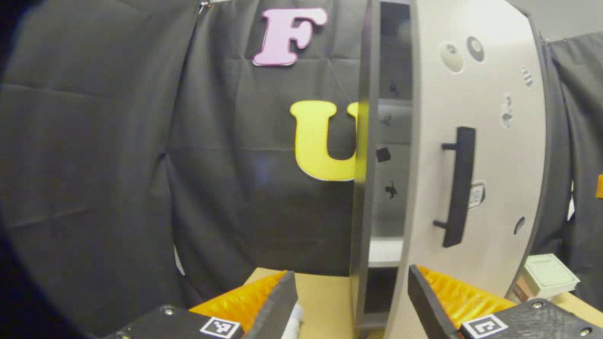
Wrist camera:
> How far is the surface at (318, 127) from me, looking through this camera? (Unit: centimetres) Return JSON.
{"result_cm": 86.0}
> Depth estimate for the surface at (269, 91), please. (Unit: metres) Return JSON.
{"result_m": 0.893}
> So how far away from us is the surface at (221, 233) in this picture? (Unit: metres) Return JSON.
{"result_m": 0.956}
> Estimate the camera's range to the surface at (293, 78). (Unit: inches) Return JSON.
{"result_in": 34.6}
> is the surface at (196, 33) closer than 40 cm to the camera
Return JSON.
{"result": false}
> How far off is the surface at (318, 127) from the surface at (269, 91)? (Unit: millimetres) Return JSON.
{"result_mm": 256}
